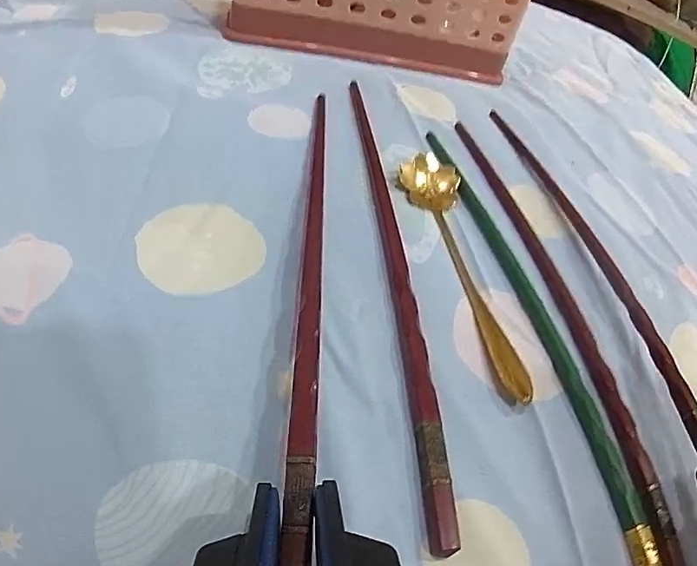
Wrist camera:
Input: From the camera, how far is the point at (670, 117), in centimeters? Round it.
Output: approximately 41 cm
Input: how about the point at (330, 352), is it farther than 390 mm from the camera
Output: no
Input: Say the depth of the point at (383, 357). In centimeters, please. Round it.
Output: approximately 17 cm
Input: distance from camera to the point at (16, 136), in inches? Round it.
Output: approximately 8 in
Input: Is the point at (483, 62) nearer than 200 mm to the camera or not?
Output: no
